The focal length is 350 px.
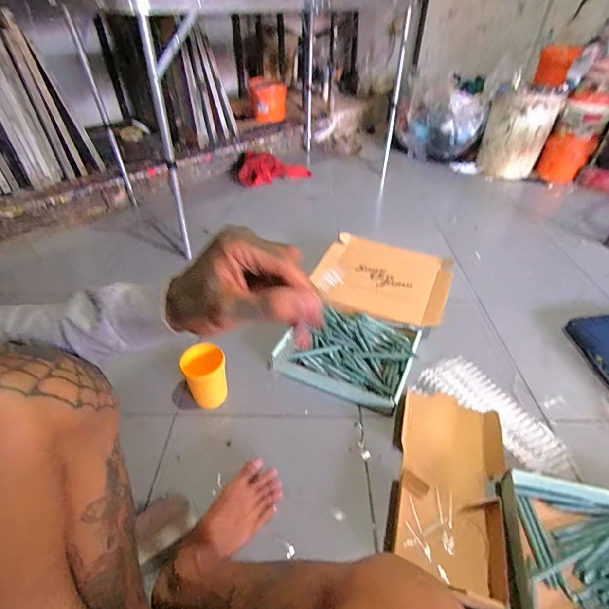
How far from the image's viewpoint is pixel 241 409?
0.767m

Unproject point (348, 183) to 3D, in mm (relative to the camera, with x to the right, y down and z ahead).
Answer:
(212, -588, 1713)

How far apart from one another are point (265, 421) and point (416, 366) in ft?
1.259

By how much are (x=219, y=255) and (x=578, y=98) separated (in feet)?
5.835

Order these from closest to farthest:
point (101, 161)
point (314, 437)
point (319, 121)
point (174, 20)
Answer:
1. point (314, 437)
2. point (174, 20)
3. point (101, 161)
4. point (319, 121)

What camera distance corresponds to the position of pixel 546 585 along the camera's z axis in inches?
21.31

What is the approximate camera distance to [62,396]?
0.252 meters

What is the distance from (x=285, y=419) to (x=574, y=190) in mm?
1604

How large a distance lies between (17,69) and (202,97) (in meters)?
0.628

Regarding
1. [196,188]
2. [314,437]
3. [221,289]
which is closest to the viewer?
[221,289]

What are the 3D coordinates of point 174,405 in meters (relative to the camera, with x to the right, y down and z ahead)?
(-0.279, 0.216, 0.754)

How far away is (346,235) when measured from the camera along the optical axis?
115.4 cm

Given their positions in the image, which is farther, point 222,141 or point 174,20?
point 222,141

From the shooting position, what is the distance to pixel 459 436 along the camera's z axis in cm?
72.3

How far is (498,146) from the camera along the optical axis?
5.101 feet

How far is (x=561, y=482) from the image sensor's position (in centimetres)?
62.6

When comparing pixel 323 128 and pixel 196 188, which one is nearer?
pixel 196 188

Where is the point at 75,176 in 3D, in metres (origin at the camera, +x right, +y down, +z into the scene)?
(-0.930, -0.519, 1.426)

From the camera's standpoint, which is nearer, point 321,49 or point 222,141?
point 222,141

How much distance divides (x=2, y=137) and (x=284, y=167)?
1.020m

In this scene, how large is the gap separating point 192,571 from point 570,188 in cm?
187.8

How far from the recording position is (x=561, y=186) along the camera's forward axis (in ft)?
5.072

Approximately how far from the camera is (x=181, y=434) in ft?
2.373
